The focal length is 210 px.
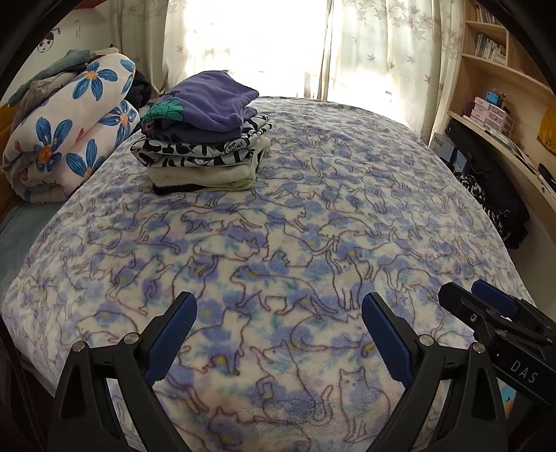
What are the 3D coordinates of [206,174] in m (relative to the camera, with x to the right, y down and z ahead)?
(-0.157, -0.139, 0.448)

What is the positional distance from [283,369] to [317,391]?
0.167 feet

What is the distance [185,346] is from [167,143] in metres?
0.396

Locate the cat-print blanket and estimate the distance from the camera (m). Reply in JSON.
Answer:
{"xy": [312, 222], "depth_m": 0.423}

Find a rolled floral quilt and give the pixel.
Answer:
(70, 128)

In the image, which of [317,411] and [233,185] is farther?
[233,185]

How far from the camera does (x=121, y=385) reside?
0.044m

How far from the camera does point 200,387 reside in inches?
7.68

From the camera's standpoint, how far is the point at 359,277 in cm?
33.7

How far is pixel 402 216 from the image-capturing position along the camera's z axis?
0.466 m

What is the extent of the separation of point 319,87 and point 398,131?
594 mm

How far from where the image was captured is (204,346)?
0.239 metres

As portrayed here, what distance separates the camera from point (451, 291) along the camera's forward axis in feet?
0.348

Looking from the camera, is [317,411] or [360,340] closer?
[317,411]

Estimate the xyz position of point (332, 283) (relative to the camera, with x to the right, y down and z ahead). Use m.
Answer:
(0.089, 0.075, 0.327)

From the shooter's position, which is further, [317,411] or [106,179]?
[106,179]

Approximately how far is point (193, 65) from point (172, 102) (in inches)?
44.44

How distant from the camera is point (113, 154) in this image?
0.605 m

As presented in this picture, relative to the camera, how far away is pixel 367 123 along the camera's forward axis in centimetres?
88.6
